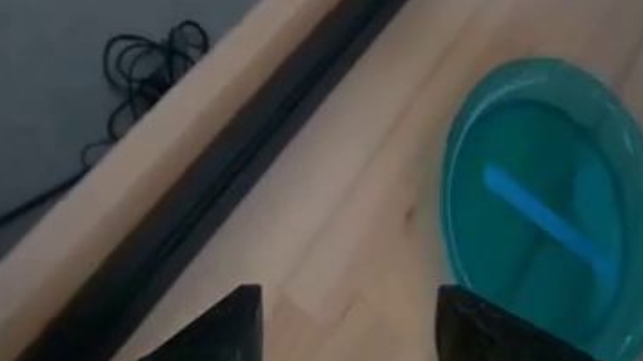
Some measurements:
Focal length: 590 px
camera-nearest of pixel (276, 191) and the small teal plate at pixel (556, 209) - Pixel (276, 191)
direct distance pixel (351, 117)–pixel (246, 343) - 17 cm
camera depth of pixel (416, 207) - 25 cm
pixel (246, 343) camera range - 8 cm
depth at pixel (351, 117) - 24 cm
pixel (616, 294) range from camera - 30 cm
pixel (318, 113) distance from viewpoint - 23 cm
